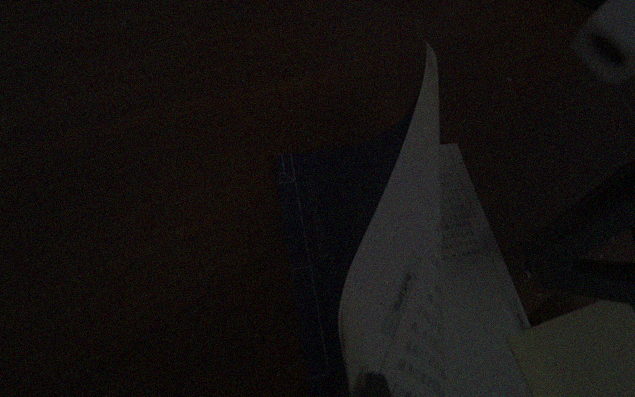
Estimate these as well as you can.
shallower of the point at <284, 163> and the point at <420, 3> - The point at <284, 163>.
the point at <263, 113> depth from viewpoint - 0.212 meters.
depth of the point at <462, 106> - 0.236 meters.
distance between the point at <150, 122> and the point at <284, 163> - 0.081 meters.
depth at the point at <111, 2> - 0.236 meters.
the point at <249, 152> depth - 0.199 meters.
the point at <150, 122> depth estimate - 0.201 meters.
